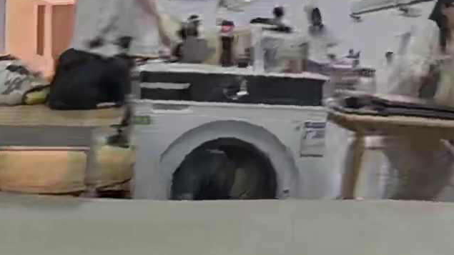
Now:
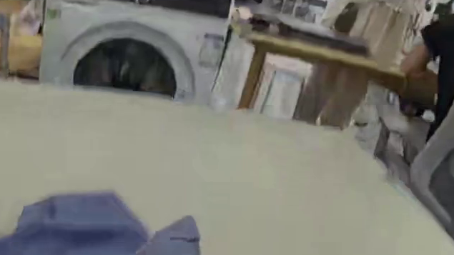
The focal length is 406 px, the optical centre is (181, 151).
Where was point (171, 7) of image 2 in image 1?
[265, 99]
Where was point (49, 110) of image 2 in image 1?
[174, 230]
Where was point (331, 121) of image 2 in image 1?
[421, 191]
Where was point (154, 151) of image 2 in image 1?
out of view
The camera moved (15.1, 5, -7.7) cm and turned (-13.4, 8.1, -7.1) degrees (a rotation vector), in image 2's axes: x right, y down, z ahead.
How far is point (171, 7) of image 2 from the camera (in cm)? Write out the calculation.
Same point in image 1: (265, 99)
Lens distortion: too large to triangulate
Depth by eye ≈ 120.6 cm
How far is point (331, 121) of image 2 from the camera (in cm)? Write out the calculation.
Same point in image 1: (421, 191)
Lens distortion: too large to triangulate
Depth by eye ≈ 222.9 cm
